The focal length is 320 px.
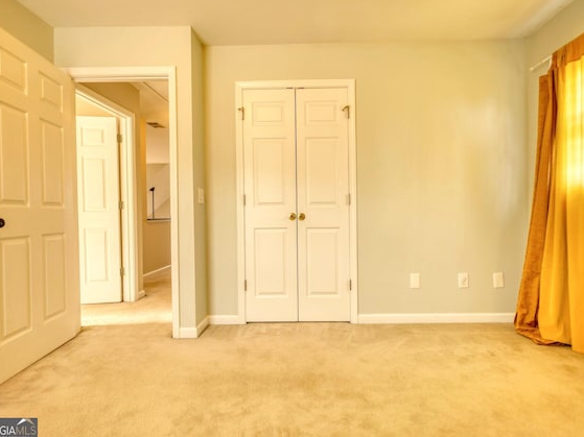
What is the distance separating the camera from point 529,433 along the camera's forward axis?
1351 mm

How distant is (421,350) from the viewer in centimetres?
220

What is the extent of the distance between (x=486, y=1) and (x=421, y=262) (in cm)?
203

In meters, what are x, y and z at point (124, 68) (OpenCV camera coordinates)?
(-1.31, -1.18, 2.58)

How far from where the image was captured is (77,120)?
3655 mm

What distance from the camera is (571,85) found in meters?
2.14

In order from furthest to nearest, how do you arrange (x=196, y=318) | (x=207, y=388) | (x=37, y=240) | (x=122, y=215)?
1. (x=122, y=215)
2. (x=196, y=318)
3. (x=37, y=240)
4. (x=207, y=388)

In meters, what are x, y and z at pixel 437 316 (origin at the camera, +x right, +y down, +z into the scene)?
(1.28, 0.86, 2.77)

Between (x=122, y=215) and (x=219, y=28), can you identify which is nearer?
(x=219, y=28)

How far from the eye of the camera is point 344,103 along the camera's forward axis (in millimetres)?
2806

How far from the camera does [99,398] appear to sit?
68.4 inches

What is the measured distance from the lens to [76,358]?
2.25m

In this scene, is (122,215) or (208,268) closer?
(208,268)

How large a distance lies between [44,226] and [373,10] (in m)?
2.80

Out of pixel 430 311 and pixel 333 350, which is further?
pixel 430 311

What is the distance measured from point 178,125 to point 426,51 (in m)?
2.22

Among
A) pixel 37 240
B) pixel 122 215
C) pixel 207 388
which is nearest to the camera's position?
pixel 207 388

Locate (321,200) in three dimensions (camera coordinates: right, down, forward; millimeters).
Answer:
(264, -157, 2833)

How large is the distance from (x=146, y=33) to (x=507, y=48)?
3033 millimetres

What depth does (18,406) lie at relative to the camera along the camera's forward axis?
1.69 m

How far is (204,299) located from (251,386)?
3.75 feet

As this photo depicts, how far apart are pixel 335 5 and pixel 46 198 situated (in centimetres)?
246

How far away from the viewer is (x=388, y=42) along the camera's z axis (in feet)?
9.10
